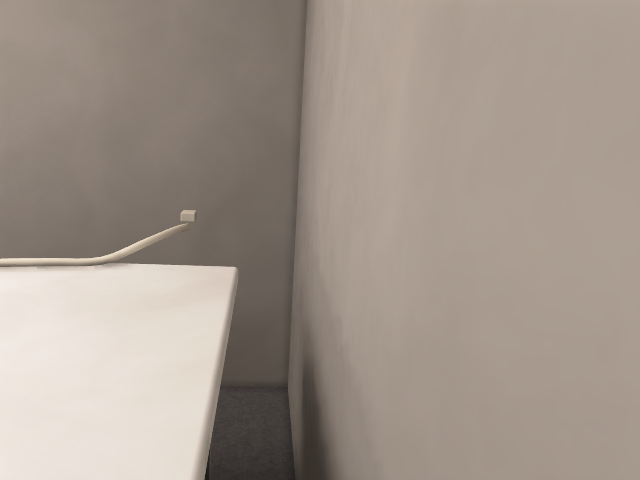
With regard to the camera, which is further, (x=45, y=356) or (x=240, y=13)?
(x=240, y=13)

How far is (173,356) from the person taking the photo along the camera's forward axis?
924mm

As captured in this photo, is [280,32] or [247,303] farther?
[247,303]

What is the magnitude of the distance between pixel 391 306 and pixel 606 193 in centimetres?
37.2

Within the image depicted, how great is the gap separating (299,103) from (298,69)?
0.13 meters

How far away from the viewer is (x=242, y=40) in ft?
6.82

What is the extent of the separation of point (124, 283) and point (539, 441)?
3.870ft

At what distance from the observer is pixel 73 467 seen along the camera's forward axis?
0.62 meters

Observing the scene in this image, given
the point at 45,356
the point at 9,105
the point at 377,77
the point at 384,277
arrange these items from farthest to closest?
the point at 9,105 → the point at 45,356 → the point at 377,77 → the point at 384,277

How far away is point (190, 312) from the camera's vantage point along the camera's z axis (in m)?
1.14

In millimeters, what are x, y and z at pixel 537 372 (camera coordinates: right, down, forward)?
(110, 67, 276)

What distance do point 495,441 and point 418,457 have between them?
164 millimetres

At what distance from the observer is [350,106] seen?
91.9cm

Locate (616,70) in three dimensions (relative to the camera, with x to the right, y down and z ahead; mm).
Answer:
(121, -69, 223)

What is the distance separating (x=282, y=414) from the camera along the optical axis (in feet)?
7.13

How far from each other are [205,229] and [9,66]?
93.0 centimetres

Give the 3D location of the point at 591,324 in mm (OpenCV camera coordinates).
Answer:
(116, 36, 233)

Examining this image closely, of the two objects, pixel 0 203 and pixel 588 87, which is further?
pixel 0 203

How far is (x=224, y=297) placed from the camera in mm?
1244

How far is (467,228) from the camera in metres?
0.38

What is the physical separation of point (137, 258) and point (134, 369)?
1427 millimetres

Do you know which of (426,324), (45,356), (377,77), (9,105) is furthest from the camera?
(9,105)

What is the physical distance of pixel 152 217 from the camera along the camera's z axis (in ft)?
7.18
